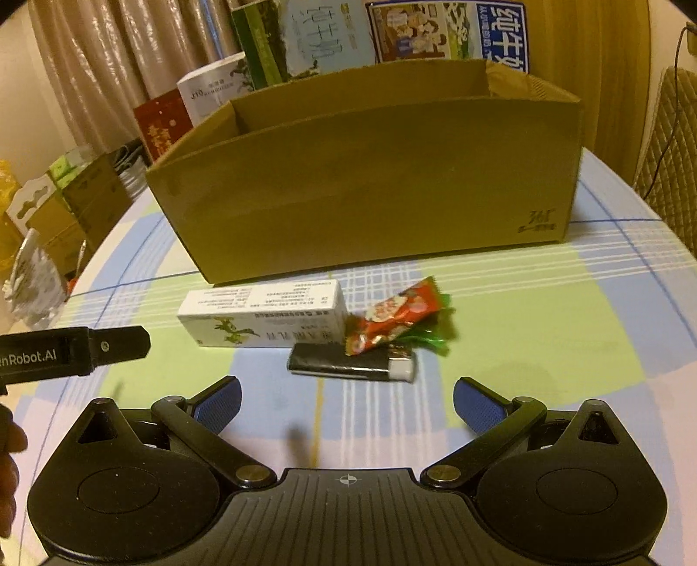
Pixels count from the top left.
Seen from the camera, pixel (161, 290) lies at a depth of 31.5 cm.
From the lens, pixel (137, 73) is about 100.5 cm away.
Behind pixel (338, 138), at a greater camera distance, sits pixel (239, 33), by 17.7 cm.
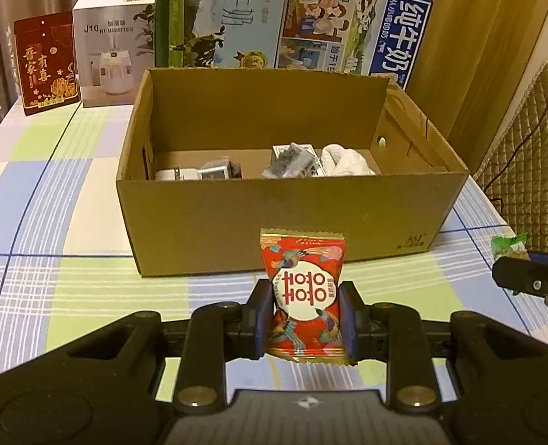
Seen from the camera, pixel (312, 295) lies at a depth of 15.2 cm.
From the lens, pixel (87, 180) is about 46.0 cm away.
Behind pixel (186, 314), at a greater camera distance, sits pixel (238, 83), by 10.2 cm.
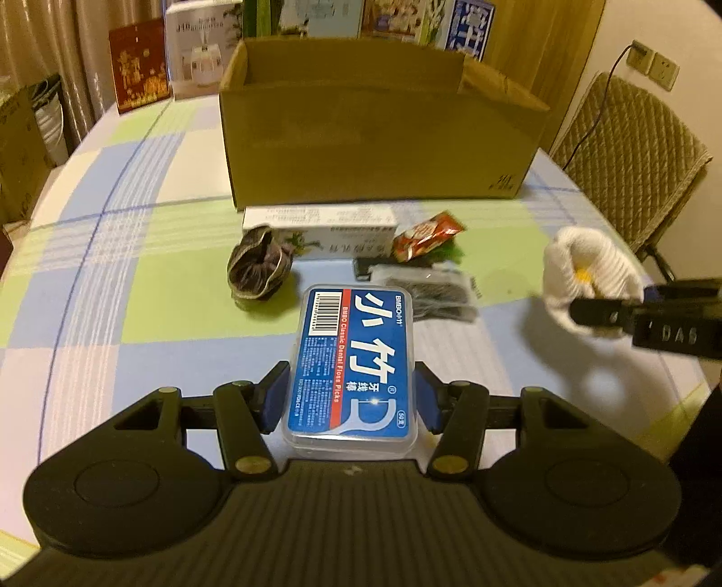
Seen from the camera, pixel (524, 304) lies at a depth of 28.4 cm.
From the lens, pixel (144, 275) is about 26.0 cm away.
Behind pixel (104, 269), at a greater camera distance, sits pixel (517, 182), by 10.7 cm.
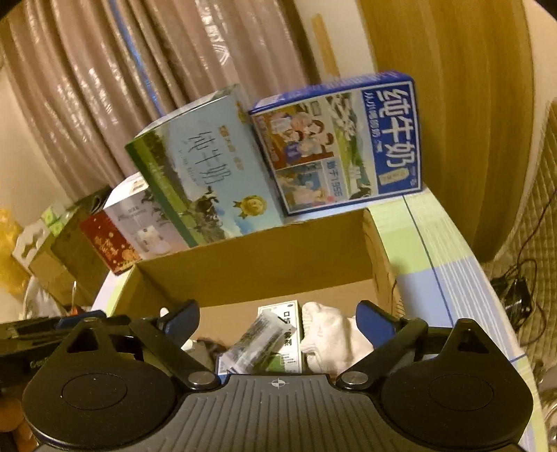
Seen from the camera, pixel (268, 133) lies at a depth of 41.4 cm.
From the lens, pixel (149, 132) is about 35.6 cm away.
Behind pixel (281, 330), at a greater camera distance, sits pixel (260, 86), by 84.4 cm.
